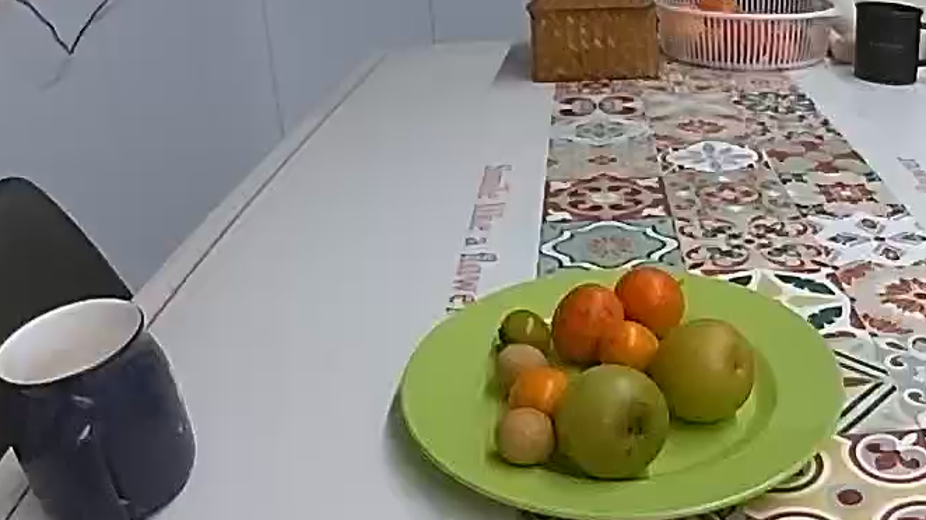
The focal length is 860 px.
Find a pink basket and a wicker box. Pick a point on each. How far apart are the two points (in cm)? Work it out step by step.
Pink basket: pixel (781, 31), depth ≈ 101.7 cm
Wicker box: pixel (586, 24), depth ≈ 100.8 cm
Difference across the image ≈ 24.8 cm
Depth difference = 101.7 − 100.8 = 0.9 cm
Total distance = √(difference across the image² + depth difference²) = √(24.8² + 0.9²) = 24.8 cm
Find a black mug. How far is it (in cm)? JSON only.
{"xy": [890, 31], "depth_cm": 96.3}
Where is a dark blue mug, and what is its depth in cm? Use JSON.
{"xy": [97, 415], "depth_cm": 34.3}
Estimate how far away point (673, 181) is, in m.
0.717
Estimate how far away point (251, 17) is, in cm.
191.6
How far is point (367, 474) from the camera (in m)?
0.405
